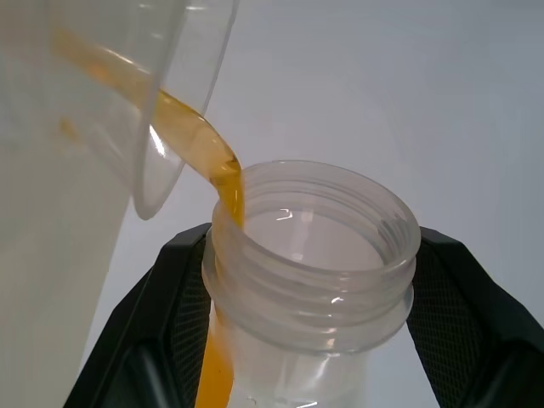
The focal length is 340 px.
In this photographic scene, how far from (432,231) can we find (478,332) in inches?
1.09

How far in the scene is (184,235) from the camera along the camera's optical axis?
85 mm

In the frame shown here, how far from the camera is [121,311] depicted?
65 millimetres

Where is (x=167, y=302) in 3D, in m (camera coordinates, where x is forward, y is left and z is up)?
(0.063, 0.019, -0.019)

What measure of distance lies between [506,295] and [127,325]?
7.4cm

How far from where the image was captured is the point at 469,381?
6.3cm

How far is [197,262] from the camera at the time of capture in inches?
2.94

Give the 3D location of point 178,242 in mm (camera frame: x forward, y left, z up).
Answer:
(80, 21, -9)

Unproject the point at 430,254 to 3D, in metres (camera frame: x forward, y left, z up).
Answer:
(0.076, -0.037, -0.012)

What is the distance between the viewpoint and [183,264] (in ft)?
0.23

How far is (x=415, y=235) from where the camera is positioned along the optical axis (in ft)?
0.27

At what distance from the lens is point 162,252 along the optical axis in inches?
3.03

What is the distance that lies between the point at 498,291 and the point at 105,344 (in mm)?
77

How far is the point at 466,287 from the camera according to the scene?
0.07m

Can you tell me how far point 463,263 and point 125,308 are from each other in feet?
0.23

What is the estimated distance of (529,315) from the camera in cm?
6.3
